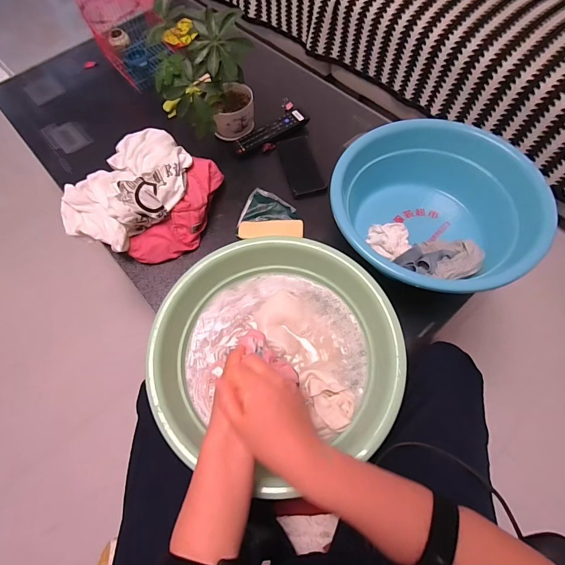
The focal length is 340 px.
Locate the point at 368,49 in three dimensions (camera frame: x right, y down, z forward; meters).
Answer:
(0.311, -0.849, 1.226)

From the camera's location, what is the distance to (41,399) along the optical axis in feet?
5.983

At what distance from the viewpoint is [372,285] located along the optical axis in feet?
1.696

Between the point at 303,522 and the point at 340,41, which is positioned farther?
the point at 340,41

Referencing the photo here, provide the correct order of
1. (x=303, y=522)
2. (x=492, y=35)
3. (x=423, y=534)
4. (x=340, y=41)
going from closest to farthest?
(x=423, y=534) < (x=303, y=522) < (x=492, y=35) < (x=340, y=41)

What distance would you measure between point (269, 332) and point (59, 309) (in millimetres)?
1581

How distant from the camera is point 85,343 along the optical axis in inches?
75.79

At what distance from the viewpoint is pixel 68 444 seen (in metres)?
1.891

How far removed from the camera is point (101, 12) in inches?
65.88

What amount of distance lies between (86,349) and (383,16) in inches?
82.46

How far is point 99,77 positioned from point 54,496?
2.069m

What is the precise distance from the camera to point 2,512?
64.56 inches

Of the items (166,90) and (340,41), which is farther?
(340,41)

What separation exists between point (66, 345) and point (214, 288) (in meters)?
1.722

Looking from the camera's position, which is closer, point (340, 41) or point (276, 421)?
point (276, 421)

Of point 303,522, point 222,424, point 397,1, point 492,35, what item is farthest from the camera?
point 397,1

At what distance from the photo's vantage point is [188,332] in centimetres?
54.7

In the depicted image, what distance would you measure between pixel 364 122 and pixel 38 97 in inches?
36.08

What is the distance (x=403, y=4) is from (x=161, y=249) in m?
1.138

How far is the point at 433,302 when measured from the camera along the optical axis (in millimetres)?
608

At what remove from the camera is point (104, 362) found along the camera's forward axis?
1.952 meters

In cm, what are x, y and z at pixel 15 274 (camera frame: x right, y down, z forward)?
(-110.6, -3.4, 136.9)

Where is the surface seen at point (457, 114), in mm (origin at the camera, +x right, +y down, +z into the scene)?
(577, -558, 1136)
